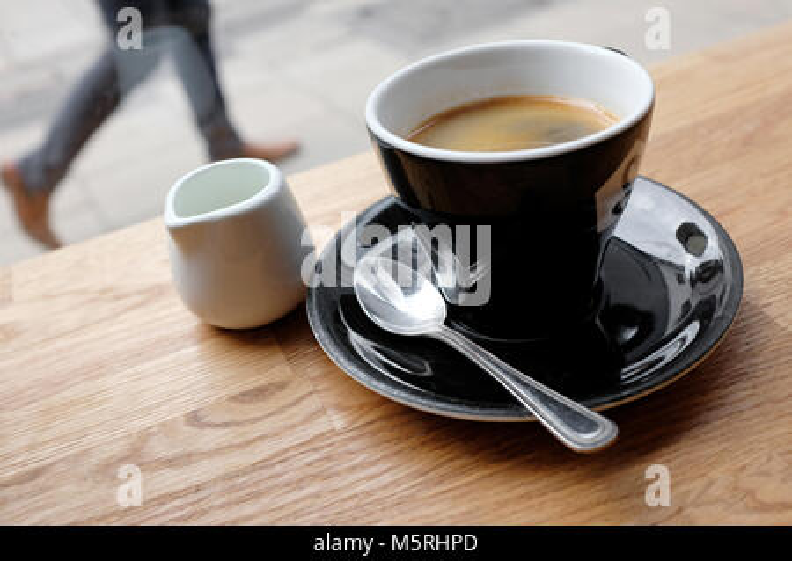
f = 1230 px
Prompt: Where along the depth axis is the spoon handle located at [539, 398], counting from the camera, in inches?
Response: 14.9

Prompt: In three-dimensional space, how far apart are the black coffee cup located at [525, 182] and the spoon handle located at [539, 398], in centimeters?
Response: 6.7

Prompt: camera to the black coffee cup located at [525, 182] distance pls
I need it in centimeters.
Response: 38.1

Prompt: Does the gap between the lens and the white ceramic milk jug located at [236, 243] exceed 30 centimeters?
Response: yes

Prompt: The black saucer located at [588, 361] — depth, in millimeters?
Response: 404

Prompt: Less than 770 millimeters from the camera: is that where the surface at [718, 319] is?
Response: yes

